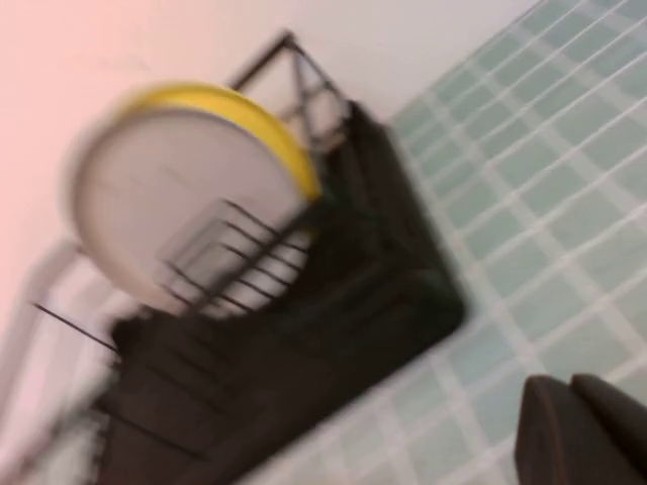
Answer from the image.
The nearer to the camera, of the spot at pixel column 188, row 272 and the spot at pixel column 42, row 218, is the spot at pixel column 188, row 272.
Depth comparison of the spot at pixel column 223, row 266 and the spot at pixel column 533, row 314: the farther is the spot at pixel column 223, row 266.
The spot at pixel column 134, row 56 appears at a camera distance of 0.55 meters.
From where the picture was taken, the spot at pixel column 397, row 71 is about 0.56 meters away.
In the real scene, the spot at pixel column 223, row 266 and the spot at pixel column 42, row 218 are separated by 0.25 meters, point to point.
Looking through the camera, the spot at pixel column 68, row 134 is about 0.59 meters away.
